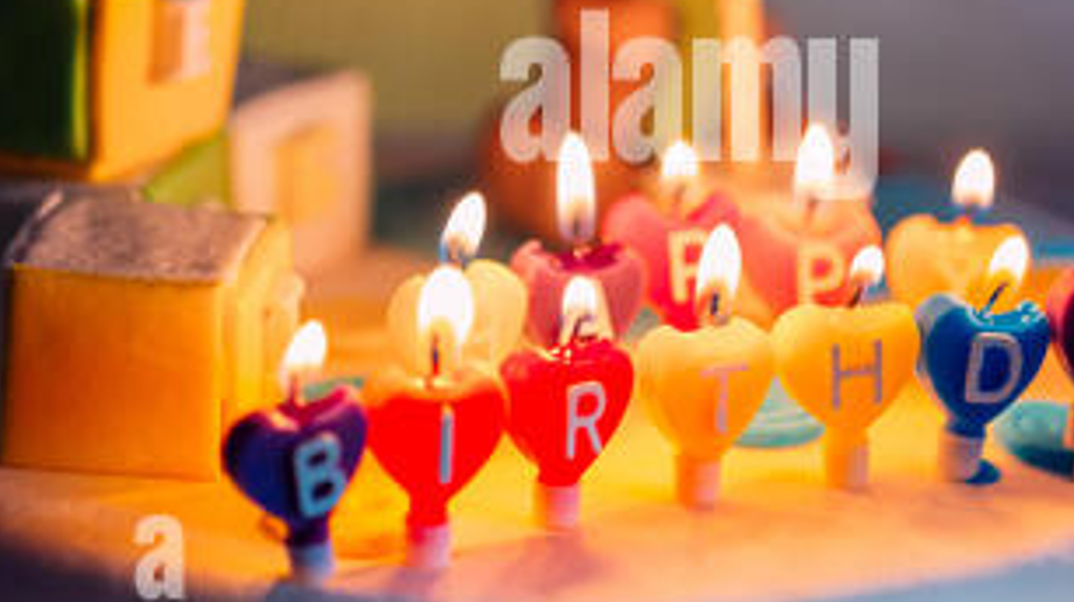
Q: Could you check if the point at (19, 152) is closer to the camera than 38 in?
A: yes
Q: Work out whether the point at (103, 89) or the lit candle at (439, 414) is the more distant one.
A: the point at (103, 89)
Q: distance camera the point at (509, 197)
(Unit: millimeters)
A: 614 mm
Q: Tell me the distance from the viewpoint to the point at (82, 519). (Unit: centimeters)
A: 44.3 cm
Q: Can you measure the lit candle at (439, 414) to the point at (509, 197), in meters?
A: 0.198 m
